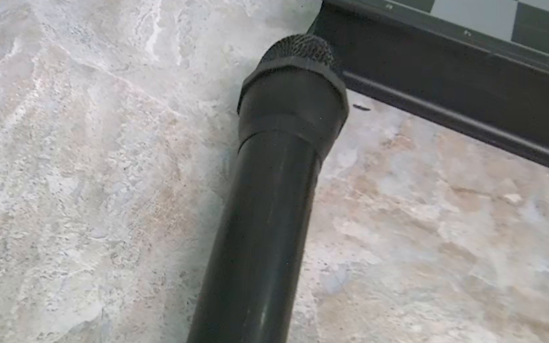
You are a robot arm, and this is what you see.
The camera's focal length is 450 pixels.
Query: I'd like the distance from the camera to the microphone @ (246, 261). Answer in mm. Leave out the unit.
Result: 156
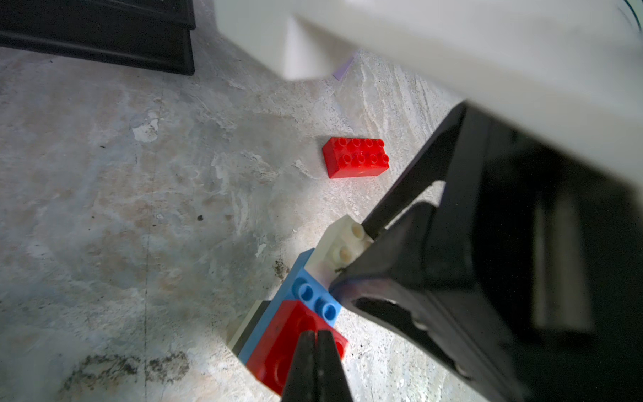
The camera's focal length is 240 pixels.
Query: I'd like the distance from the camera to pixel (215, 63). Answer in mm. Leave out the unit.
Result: 209
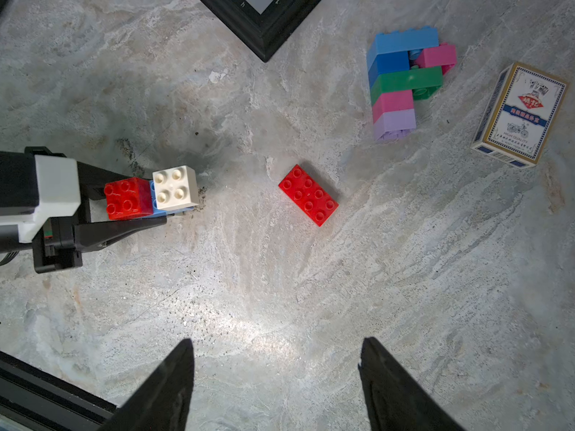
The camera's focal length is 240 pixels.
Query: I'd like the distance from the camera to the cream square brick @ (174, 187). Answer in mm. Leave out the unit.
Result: 224
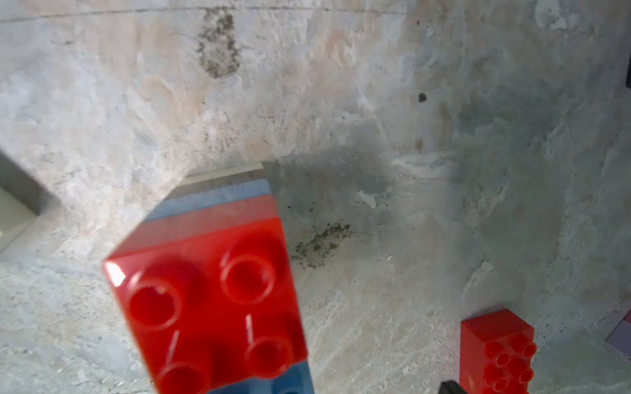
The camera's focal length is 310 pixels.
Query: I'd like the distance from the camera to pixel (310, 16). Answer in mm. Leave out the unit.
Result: 124
